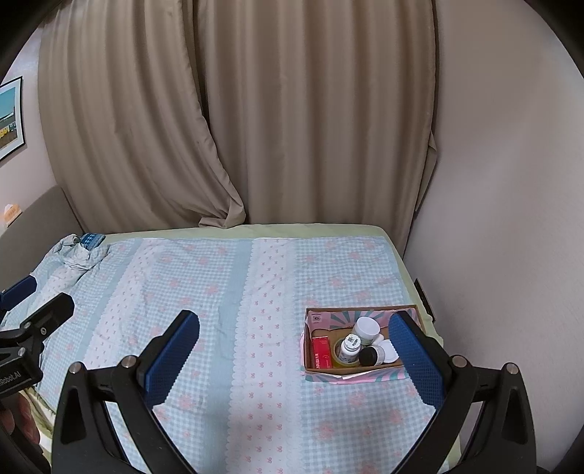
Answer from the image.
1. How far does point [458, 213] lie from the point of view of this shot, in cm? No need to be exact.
It's 67cm away.
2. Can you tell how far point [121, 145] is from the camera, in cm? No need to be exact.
Estimated at 70cm.
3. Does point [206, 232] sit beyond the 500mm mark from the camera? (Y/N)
Y.
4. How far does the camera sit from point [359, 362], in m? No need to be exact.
The camera is 0.49m from point [359, 362].
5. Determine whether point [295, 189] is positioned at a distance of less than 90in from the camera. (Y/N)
Y.
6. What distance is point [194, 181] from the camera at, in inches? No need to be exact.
I'd estimate 35in.
